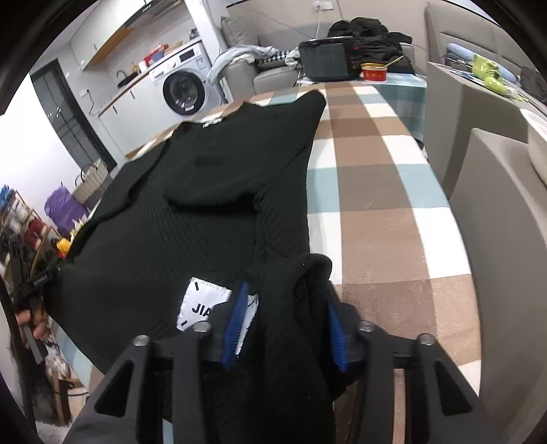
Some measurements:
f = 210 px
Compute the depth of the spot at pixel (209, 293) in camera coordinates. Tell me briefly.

Somewhere near 6.0 inches.

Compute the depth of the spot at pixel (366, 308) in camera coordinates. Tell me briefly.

Somewhere near 5.1 inches.

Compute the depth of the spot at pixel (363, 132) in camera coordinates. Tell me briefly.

Somewhere near 10.0 inches.

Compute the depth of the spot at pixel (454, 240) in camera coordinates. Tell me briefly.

Somewhere near 5.3 inches.

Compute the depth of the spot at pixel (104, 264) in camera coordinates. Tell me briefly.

Somewhere near 8.4 inches.

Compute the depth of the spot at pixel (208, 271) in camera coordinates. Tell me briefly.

Somewhere near 6.7 inches.

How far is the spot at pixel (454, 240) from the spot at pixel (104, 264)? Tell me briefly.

Close to 15.9 inches.

